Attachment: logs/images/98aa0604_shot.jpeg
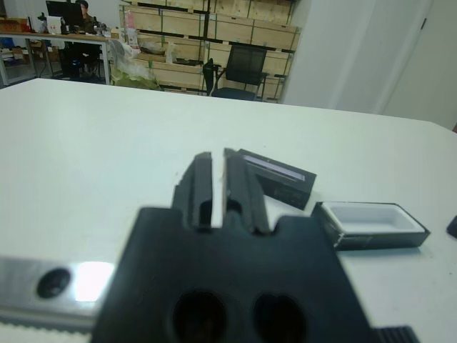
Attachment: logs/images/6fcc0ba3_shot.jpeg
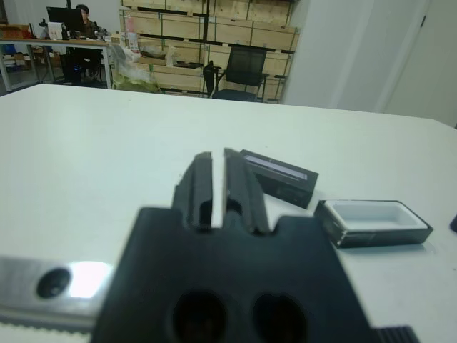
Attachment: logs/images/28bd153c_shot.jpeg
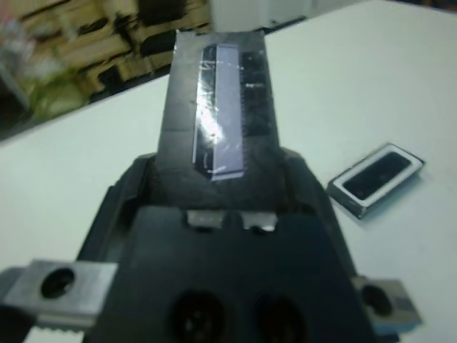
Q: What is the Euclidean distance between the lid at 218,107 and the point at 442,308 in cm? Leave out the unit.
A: 27
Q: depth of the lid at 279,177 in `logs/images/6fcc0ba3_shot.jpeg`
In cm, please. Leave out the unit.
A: 26
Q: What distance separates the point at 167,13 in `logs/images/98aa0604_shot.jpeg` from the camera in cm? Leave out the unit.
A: 257
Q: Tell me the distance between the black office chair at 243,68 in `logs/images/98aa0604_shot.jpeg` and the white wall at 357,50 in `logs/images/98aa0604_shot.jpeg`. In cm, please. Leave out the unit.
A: 129
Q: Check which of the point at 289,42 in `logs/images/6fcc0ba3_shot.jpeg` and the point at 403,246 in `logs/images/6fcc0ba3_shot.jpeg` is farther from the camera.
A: point at 289,42 in `logs/images/6fcc0ba3_shot.jpeg`
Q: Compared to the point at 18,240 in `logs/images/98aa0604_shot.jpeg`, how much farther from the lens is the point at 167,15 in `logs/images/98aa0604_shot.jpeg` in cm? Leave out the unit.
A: 240
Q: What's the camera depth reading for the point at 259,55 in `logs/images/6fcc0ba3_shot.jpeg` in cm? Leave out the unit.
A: 245
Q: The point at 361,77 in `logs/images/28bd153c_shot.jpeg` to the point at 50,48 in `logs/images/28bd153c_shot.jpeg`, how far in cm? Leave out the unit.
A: 278
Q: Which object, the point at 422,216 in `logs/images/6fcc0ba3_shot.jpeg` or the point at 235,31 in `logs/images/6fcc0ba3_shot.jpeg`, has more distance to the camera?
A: point at 235,31 in `logs/images/6fcc0ba3_shot.jpeg`
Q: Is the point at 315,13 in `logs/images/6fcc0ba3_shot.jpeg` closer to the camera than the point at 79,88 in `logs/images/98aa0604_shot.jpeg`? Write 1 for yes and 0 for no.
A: 0
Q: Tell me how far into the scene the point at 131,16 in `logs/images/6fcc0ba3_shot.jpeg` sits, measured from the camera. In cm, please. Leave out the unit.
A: 250
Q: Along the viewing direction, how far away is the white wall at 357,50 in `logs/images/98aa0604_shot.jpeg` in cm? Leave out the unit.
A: 235
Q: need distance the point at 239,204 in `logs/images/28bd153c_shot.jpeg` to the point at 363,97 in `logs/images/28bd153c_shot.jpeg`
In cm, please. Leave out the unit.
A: 42
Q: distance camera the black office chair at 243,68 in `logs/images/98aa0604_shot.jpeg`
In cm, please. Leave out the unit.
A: 252
